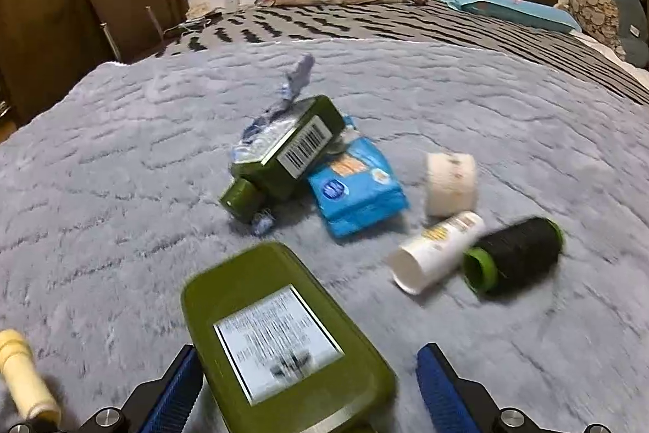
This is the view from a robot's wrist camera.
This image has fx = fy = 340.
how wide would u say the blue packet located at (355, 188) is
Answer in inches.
1.7 inches
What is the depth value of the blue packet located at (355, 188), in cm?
16.4 centimetres
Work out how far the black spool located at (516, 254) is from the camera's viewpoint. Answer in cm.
12.3 centimetres
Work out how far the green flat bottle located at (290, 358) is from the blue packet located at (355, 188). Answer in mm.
100 millimetres
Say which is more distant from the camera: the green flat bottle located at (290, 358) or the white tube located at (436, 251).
the white tube
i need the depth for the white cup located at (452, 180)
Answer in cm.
14.8 centimetres
